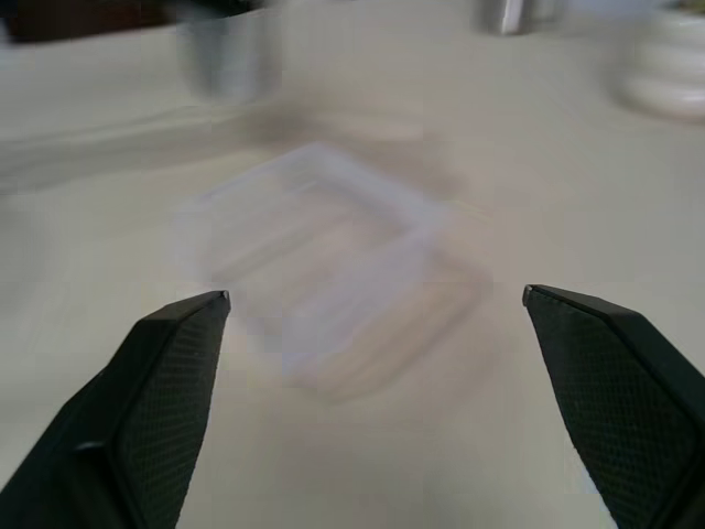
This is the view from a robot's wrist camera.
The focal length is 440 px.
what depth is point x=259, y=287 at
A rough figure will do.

The depth of point x=259, y=287 is 0.24 m.

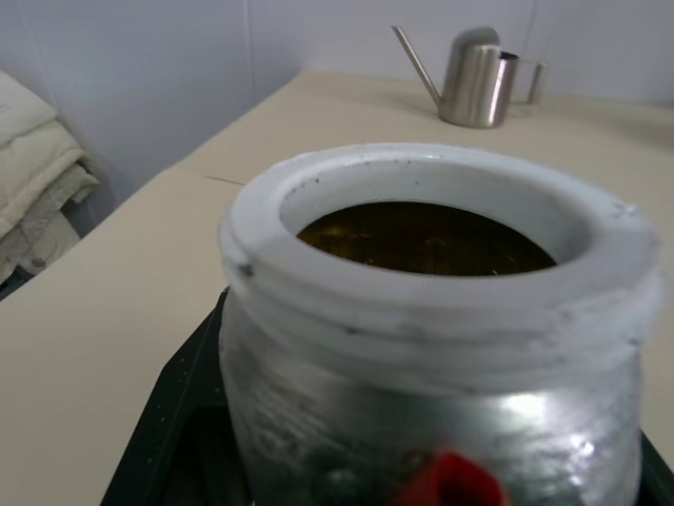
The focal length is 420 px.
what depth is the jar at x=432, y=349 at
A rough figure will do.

The depth of the jar at x=432, y=349 is 0.06 m.

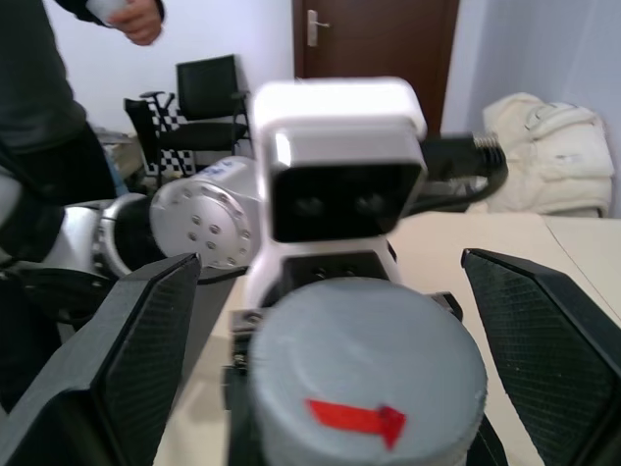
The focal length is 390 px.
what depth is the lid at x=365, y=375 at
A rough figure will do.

The depth of the lid at x=365, y=375 is 0.07 m.

